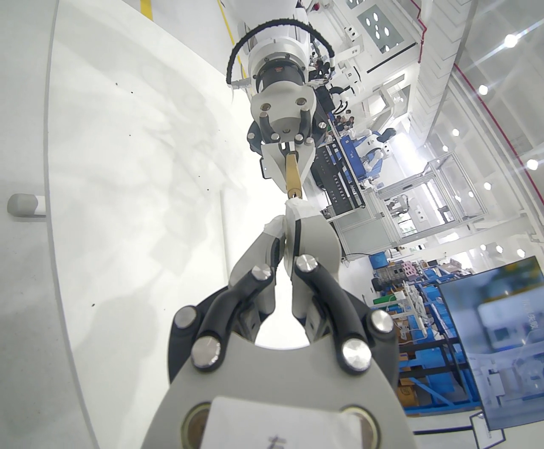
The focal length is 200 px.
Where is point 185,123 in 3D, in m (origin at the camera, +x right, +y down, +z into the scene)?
(-0.146, -0.149, 0.323)

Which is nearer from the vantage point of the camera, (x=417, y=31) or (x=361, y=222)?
(x=361, y=222)

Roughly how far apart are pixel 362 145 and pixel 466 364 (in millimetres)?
3017

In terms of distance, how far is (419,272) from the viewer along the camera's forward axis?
4744mm

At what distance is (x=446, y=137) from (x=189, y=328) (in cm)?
784.8

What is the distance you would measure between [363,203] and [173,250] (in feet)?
9.310

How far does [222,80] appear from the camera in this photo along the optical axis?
1.614 feet

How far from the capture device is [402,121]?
6.115m

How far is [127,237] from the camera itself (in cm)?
19.2

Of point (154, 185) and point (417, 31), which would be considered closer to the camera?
point (154, 185)

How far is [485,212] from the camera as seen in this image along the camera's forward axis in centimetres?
279.0

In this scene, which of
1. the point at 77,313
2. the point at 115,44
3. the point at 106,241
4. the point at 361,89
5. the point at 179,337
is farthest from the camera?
the point at 361,89

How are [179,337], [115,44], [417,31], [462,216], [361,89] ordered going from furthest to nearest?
1. [417,31]
2. [361,89]
3. [462,216]
4. [115,44]
5. [179,337]

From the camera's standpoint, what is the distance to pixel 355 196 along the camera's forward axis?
111.24 inches

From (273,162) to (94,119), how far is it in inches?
7.96

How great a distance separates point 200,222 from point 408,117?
7825mm

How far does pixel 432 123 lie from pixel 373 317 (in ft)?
26.424

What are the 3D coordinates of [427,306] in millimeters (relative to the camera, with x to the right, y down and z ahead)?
(2507, 1517, 3209)

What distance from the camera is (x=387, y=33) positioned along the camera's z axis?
529.5 centimetres

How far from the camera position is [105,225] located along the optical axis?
0.180m

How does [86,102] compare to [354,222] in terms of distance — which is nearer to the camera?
[86,102]

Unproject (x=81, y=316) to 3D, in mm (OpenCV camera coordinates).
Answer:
(-150, 79, 142)

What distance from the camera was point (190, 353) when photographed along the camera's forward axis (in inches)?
2.48
